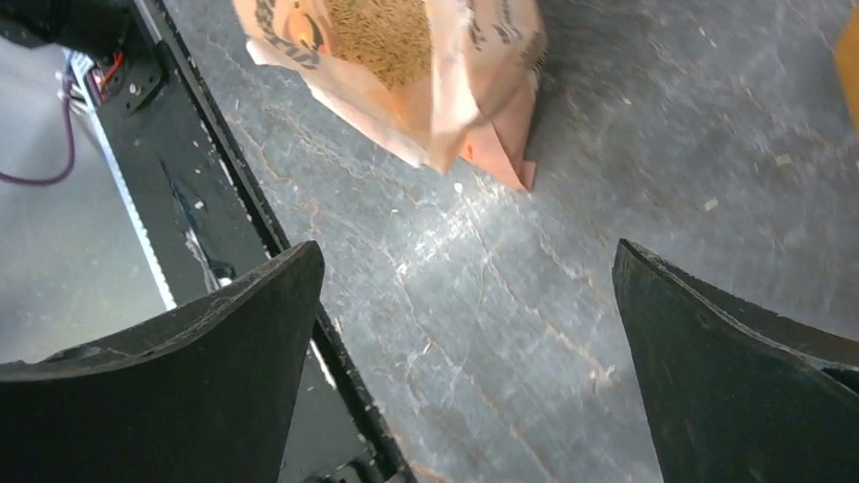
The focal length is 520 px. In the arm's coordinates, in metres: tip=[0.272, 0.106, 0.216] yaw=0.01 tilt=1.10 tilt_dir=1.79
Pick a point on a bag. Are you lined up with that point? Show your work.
Bag: at (384, 0)
Where the gripper would land, going straight down: (585, 271)
Offset right in the image ≈ -0.054 m
Offset up in the image ≈ 0.113 m
Image right, in the arm's axes = (cos(yaw), sin(yaw)) = (cos(0.01), sin(0.01)) = (1.000, 0.010)
Image up, in the arm's axes = (-sin(yaw), cos(yaw)) = (-0.010, 1.000)
Move = offset right × image right + offset up × image up = -0.054 × (1.000, 0.010) + 0.113 × (-0.010, 1.000) = (-0.055, 0.112) m
Target = tip + move = (0.272, 0.106) + (-0.055, 0.112) = (0.217, 0.218) m
Distance to move = √((-0.055)² + 0.112²) = 0.125 m
Lined up (within 0.02 m)? 0.125 ≥ 0.02, so no
